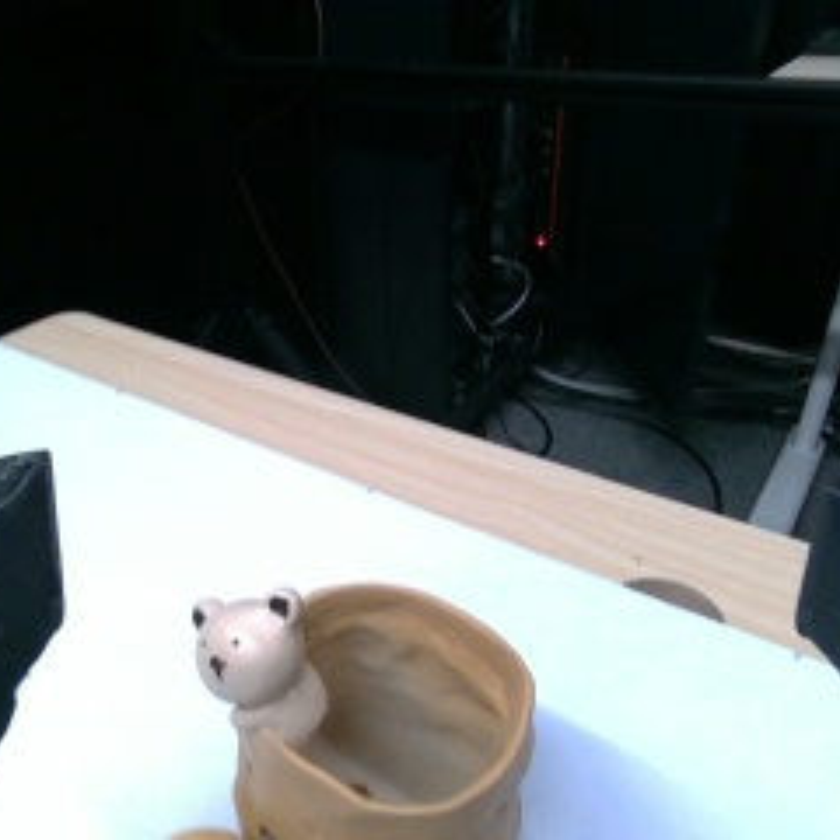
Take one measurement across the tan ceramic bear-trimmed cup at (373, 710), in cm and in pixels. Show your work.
True size ≈ 7.4 cm
Edges: (232, 710), (533, 710)
Size in the image = 533 - 232 = 301 px
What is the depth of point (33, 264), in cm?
116.6
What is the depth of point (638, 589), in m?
0.349
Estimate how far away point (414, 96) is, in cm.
106.0
